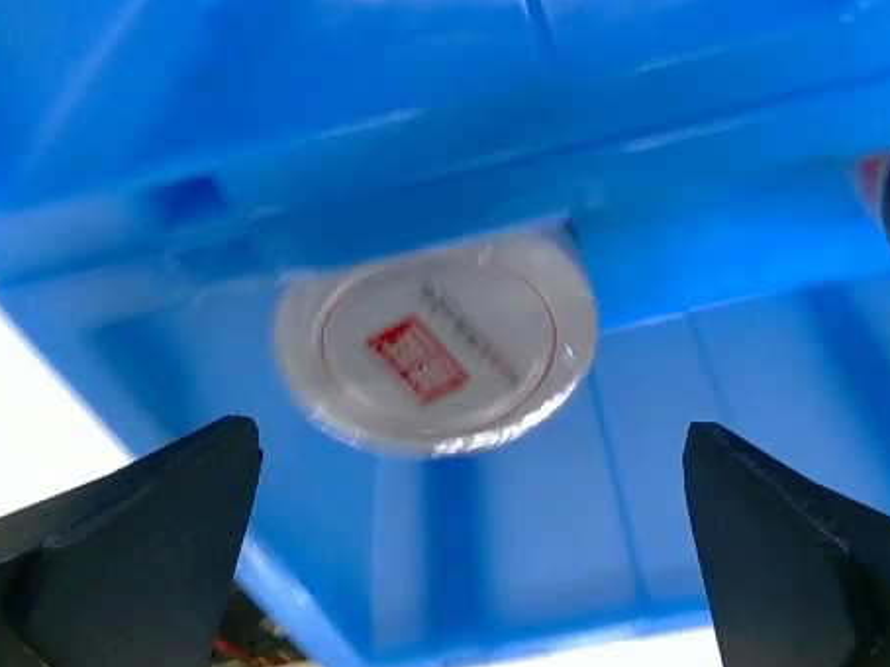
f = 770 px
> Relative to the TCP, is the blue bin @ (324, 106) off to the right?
No.
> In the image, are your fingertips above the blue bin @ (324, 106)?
No.
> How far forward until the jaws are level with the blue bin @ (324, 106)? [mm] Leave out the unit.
13
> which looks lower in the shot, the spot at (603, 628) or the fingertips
The spot at (603, 628).
